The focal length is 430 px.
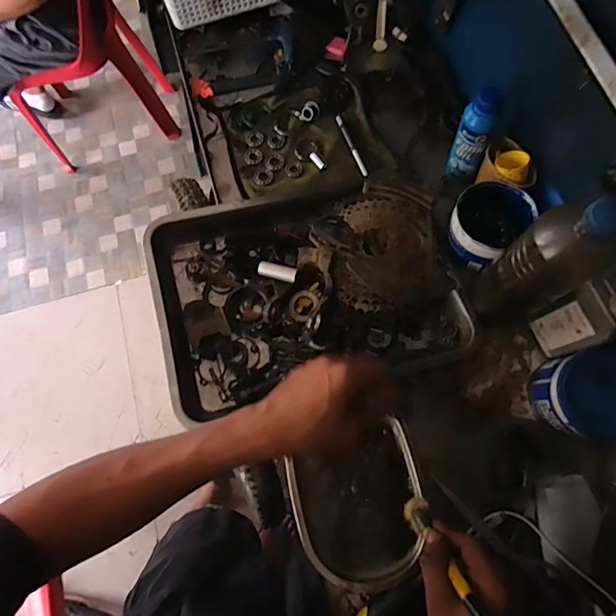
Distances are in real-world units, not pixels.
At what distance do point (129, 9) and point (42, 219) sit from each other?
1.105 meters

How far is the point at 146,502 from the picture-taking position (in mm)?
373

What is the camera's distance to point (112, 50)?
55.39 inches

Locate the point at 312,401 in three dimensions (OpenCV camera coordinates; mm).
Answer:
(4, 82, 385)

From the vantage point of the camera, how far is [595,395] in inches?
19.49

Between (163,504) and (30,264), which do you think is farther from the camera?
(30,264)

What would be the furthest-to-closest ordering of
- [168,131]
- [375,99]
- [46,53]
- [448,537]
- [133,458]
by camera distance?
[168,131]
[46,53]
[375,99]
[448,537]
[133,458]

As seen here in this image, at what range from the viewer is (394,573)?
1.649 ft

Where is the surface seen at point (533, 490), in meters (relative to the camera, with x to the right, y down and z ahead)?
(0.273, 0.221, 0.536)

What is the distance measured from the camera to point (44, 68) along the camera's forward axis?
1.275m

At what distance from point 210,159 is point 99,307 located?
1.049 metres

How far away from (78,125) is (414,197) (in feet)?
5.553

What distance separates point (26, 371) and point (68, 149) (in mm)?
878

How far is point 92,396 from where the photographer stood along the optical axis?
1.450m

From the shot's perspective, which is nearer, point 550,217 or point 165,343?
point 550,217

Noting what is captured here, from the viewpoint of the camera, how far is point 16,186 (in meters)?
1.656

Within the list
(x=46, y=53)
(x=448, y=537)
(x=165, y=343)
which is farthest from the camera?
(x=46, y=53)

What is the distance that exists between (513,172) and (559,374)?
0.853 ft

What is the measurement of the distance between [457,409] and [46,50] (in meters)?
1.451

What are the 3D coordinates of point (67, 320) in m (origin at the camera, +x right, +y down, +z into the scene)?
(-0.844, 0.044, 1.509)

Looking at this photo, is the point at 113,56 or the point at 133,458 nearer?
the point at 133,458

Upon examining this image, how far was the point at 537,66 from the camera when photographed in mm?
542

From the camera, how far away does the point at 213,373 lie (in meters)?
0.556
